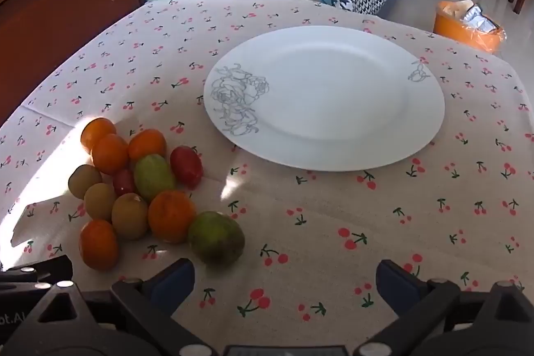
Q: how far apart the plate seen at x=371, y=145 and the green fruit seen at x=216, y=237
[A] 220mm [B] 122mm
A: B
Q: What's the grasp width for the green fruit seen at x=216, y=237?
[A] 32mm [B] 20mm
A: A
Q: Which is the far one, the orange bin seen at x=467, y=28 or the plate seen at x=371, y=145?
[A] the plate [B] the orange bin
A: B
